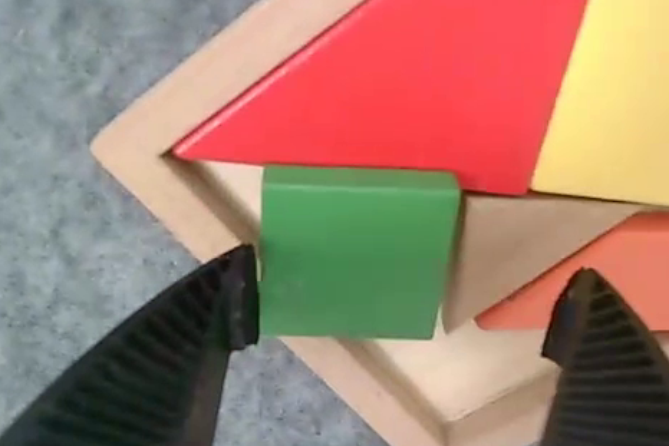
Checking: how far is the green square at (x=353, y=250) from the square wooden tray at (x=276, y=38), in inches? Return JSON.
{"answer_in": 1.6}
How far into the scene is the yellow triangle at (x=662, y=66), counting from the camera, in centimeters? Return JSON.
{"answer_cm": 11.4}
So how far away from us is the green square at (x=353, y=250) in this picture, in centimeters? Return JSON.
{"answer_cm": 12.2}
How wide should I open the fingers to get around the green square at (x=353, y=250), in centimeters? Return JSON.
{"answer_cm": 3.7}
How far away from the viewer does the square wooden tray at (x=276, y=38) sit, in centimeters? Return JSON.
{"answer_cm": 11.2}
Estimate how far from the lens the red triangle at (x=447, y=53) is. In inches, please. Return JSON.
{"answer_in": 4.5}
